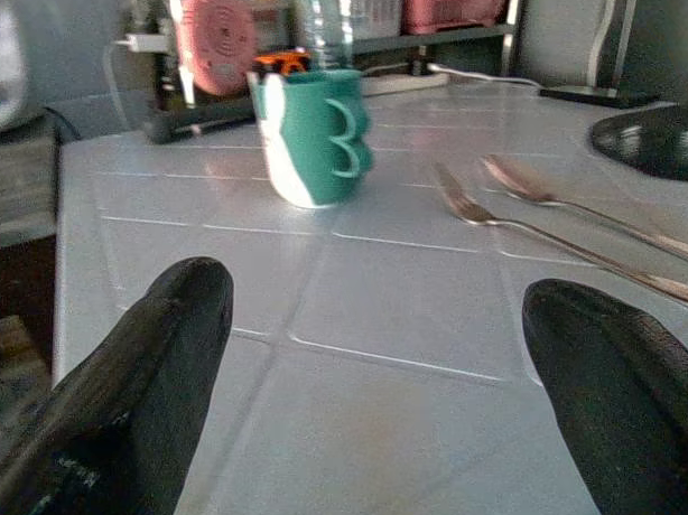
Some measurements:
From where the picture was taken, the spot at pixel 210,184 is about 43.3 cm away.
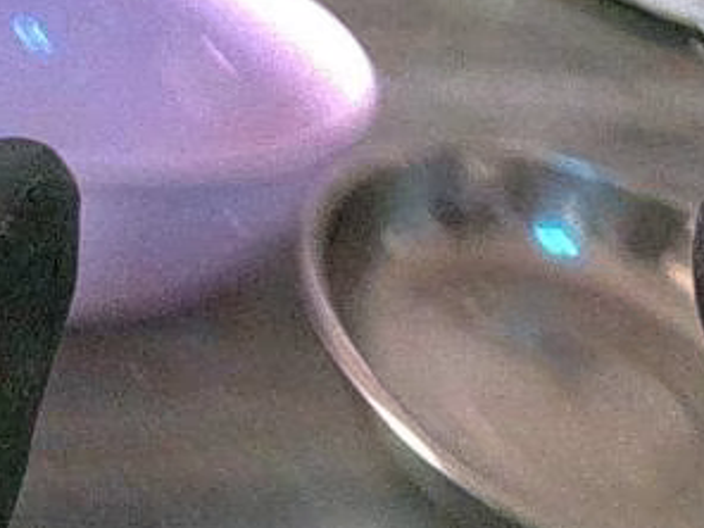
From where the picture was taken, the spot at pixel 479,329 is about 25.3 cm away.
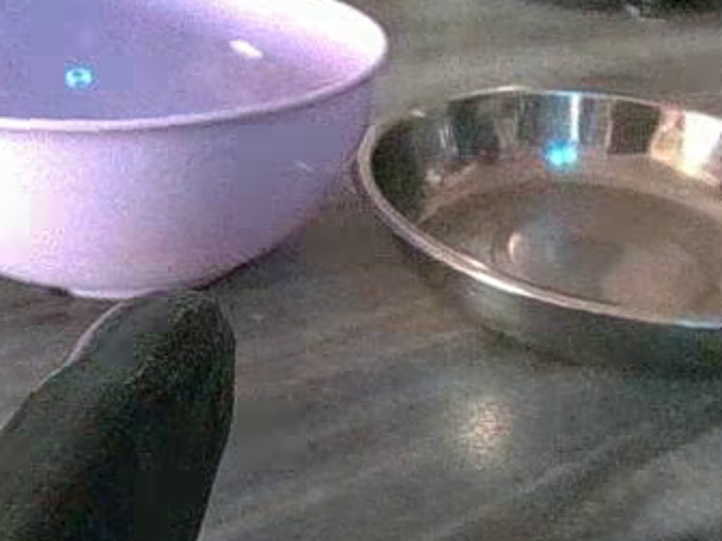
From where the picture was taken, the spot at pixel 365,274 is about 25.4 cm away.
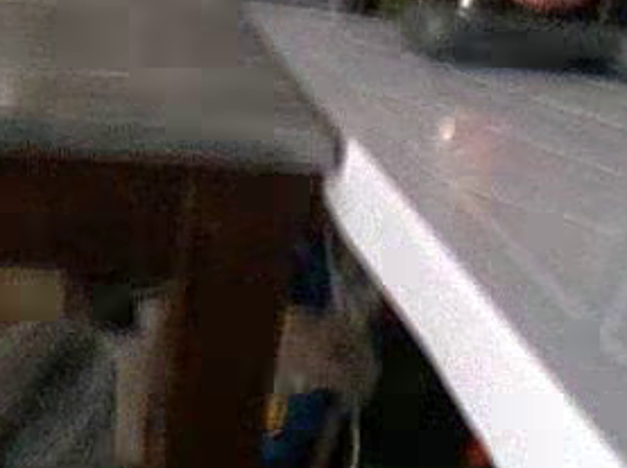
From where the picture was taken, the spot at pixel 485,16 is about 67.6 cm away.
